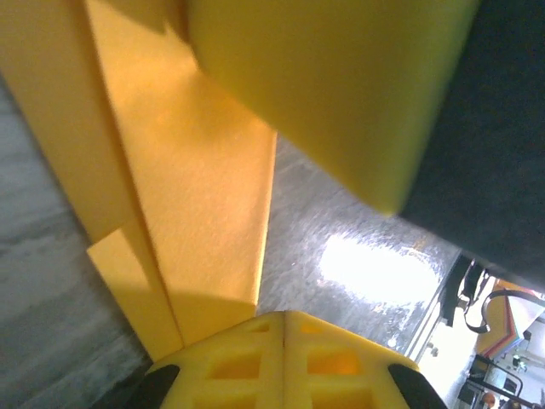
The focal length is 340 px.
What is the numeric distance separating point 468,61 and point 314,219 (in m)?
0.07

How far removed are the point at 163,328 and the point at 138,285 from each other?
12mm

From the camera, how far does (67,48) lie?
4.4 cm

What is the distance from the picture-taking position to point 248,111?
6.8 cm

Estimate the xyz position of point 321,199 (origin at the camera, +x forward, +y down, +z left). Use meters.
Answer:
(0.101, -0.002, -0.013)

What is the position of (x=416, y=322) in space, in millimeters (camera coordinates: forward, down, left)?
(241, 85, -102)

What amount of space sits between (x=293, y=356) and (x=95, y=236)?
0.140 ft

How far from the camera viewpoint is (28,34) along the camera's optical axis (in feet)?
0.13

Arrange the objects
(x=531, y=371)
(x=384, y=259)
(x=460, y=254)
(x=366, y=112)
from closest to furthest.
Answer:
1. (x=366, y=112)
2. (x=384, y=259)
3. (x=460, y=254)
4. (x=531, y=371)

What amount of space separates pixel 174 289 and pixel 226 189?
0.073 feet

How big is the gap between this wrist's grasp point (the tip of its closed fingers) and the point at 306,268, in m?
0.02

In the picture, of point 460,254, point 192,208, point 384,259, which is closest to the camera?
point 192,208

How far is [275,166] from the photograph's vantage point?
0.08 m

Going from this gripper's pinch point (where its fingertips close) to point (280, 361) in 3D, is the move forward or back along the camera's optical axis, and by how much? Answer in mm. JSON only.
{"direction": "back", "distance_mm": 29}

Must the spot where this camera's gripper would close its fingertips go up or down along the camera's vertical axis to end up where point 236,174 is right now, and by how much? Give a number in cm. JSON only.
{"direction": "up", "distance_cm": 4.1}

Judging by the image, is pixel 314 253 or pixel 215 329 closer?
pixel 215 329

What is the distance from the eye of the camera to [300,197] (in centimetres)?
9.2

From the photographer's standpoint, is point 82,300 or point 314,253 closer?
point 82,300

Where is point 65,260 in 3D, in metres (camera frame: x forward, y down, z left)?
(0.050, 0.008, 0.032)

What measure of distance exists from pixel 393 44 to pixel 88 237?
0.163ft

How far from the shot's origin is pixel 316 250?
106 mm

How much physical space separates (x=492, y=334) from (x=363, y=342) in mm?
789

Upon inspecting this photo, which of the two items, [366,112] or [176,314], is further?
[176,314]

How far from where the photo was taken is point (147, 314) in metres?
0.06

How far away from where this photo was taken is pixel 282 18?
3.7 centimetres

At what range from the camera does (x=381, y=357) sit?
0.213ft

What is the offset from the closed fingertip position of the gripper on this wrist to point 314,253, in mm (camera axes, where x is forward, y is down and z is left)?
(13, -20, -11)
